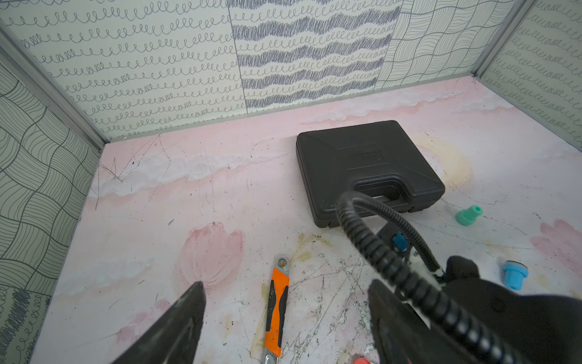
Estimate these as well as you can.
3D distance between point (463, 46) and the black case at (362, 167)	61.7 cm
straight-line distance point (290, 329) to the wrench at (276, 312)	3.0 cm
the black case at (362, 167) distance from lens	37.5 cm
